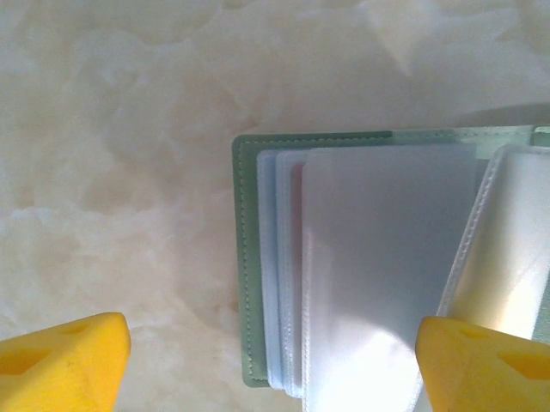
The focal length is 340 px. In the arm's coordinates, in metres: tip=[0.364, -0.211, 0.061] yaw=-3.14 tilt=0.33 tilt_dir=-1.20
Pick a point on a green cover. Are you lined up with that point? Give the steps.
Green cover: pixel (490, 139)
Going straight down, the gripper lands at: (282, 290)
Gap right in the picture ≈ 0.071 m
Gap up in the picture ≈ 0.054 m
Picture right, in the arm's axes = (cos(yaw), sin(yaw)) = (cos(-3.14), sin(-3.14)) = (-1.000, -0.002)
Picture up, in the arm's axes = (-sin(yaw), cos(yaw)) = (0.002, -1.000)
Move = gap right · picture right + gap up · picture up = 0.071 · (-1.000, -0.002) + 0.054 · (0.002, -1.000) = (-0.071, -0.054) m
Goal = tip + move = (0.364, -0.211) + (-0.071, -0.054) = (0.293, -0.265) m
Distance to move = √((-0.071)² + (-0.054)²) = 0.089 m
Lined up (within 0.02 m)? 0.089 ≥ 0.02, so no
